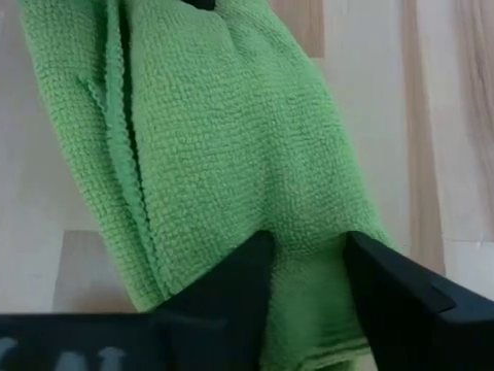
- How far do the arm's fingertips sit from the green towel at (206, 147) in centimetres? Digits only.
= 4.5
